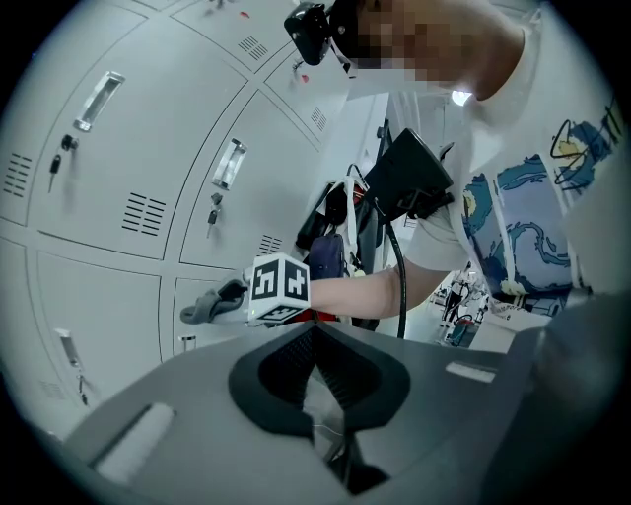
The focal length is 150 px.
From the viewpoint, the spot at pixel (370, 238) is farther than the spot at pixel (229, 282) by approximately 89.4 centimeters.
From the look of it, the spot at pixel (289, 159) is 34.8 centimeters from the camera.
For the spot at pixel (264, 160) versus the spot at pixel (235, 300), closer to the camera is the spot at pixel (235, 300).
The difference in camera distance, the spot at pixel (400, 122) minus the spot at pixel (364, 147), is 126.6 centimeters.
In the real scene, the spot at pixel (400, 122) and the spot at pixel (264, 160) are separated by 470.1 centimeters, point to point.
